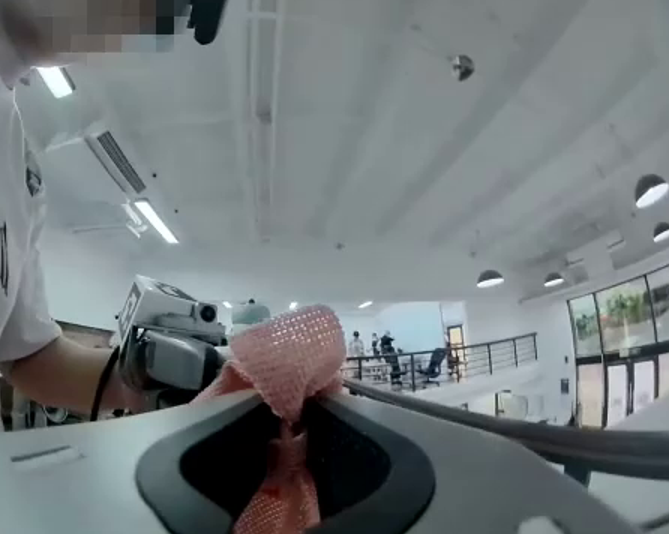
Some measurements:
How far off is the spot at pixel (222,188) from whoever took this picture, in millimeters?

3076 mm.

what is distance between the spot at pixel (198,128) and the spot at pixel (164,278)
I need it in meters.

3.296 m.

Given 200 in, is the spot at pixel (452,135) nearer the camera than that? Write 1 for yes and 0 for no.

1

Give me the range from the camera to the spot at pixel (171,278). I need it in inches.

155.8 in.

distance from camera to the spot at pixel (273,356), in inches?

3.5 in.

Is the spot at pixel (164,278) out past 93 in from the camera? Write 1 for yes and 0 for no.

1

